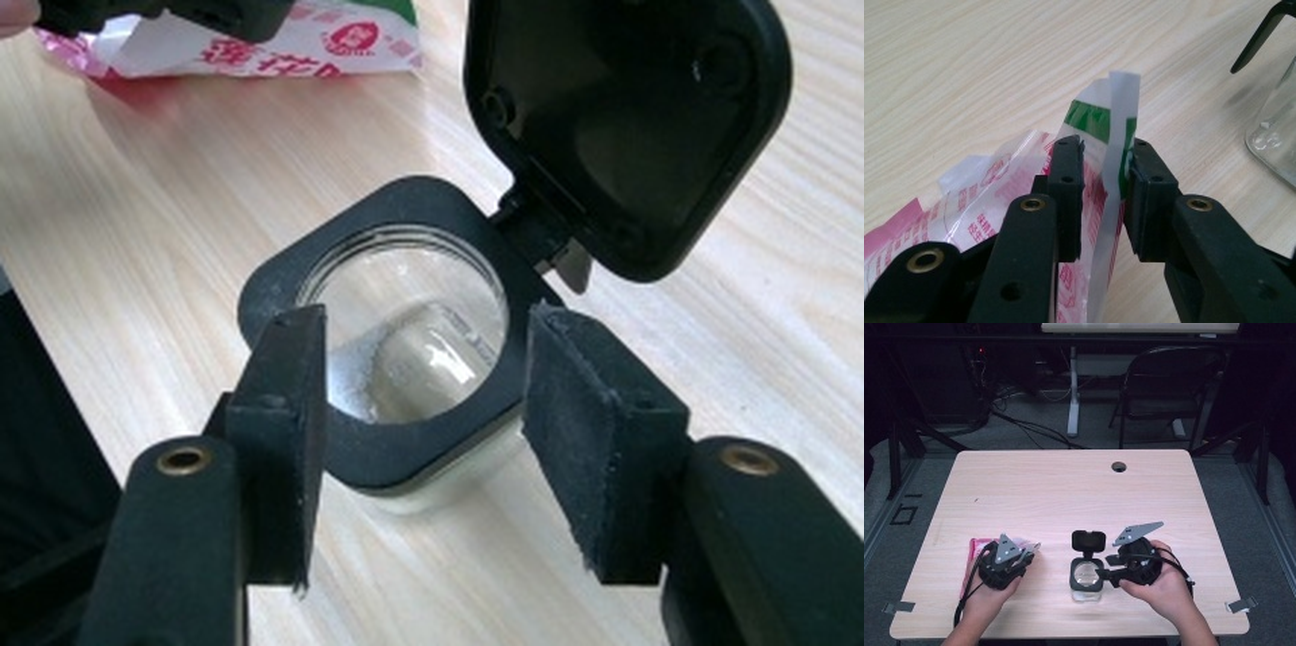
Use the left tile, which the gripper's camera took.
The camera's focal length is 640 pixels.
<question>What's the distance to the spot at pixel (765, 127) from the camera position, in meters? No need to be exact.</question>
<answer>roughly 0.10 meters</answer>
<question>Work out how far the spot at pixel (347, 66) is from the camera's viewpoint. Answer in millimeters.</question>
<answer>roughly 298 millimeters</answer>
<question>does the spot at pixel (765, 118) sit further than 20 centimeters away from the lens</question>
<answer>no</answer>
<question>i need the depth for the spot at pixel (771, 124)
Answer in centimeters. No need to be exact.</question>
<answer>roughly 10 centimeters</answer>
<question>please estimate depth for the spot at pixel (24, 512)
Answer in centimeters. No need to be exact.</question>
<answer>roughly 32 centimeters</answer>
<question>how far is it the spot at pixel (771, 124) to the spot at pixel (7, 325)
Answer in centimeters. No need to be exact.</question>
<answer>roughly 40 centimeters</answer>
